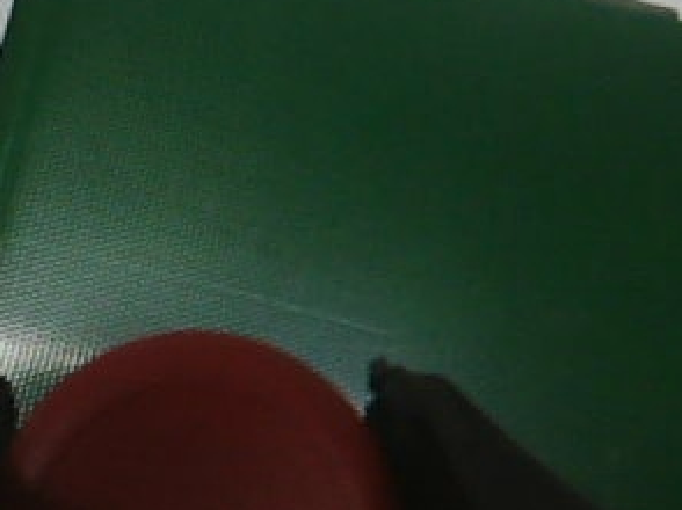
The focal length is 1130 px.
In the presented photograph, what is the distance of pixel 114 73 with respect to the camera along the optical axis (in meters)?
0.185

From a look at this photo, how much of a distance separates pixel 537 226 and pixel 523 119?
18mm

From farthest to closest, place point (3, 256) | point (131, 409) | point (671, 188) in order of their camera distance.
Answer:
point (671, 188) > point (3, 256) > point (131, 409)

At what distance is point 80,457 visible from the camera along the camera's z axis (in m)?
0.103

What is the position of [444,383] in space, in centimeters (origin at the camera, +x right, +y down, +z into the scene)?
(1.0, 1.3, 12.2)

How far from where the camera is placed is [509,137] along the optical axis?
0.642 ft

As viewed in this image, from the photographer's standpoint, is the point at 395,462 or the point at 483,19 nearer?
the point at 395,462

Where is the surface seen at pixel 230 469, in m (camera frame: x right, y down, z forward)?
(-0.010, 0.019, 0.104)

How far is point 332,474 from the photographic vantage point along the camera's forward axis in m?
0.105

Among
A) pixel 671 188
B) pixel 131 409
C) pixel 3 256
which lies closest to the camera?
pixel 131 409

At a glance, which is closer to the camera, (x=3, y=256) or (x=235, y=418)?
(x=235, y=418)

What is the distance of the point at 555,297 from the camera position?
193 millimetres

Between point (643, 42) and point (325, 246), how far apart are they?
6.5 cm

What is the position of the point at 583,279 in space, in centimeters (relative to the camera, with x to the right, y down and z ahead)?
(3.9, 0.4, 19.4)

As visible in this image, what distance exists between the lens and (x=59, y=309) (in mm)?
179

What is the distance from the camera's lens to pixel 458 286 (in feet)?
0.625

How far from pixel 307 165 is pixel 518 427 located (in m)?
0.054

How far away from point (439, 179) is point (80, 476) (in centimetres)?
10.4

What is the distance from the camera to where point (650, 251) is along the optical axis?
7.75 inches

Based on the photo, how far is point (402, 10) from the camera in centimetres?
19.5

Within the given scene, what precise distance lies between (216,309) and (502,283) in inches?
1.84

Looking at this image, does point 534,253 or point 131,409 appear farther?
point 534,253

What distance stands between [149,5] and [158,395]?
101 millimetres
